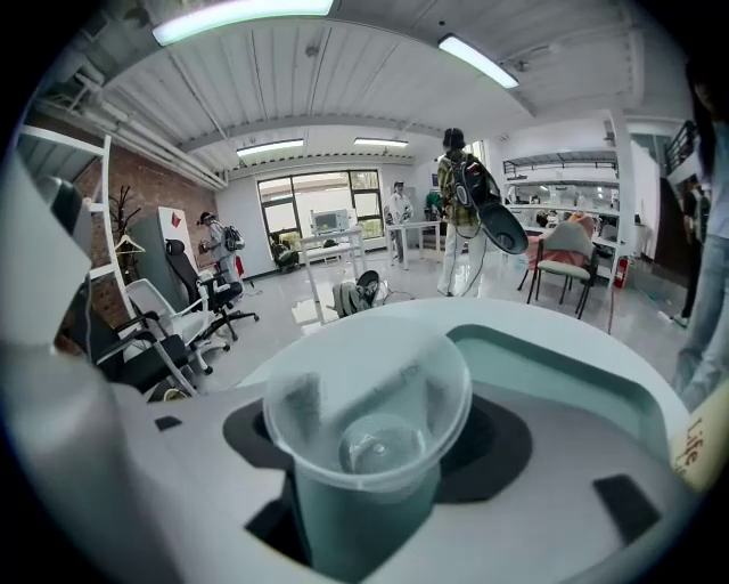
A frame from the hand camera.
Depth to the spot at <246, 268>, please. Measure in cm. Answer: 412.5 cm.
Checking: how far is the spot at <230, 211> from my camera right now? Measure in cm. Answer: 356.3 cm.
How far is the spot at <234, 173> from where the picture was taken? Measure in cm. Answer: 323.0 cm.
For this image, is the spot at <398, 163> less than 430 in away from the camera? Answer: Yes.
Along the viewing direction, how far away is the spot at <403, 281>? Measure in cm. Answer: 244.2 cm.
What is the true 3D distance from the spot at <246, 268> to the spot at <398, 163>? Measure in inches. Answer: 216.9 in.
